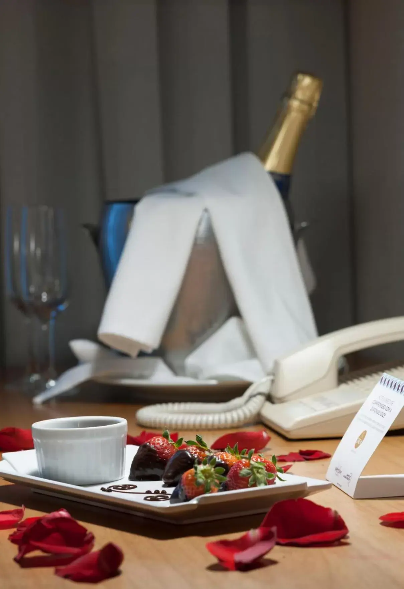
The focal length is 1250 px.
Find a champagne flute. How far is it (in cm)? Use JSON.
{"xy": [16, 295], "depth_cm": 147.1}
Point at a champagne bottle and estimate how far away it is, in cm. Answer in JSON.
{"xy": [289, 132], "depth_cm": 136.9}
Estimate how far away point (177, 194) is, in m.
1.336
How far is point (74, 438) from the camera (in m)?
0.882
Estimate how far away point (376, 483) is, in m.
0.894
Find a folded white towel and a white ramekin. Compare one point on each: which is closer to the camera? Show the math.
Folded white towel: pixel (240, 254), depth ~ 129.2 cm
White ramekin: pixel (81, 449), depth ~ 88.3 cm
Compare the depths: 88.3 < 129.2
Closer: white ramekin
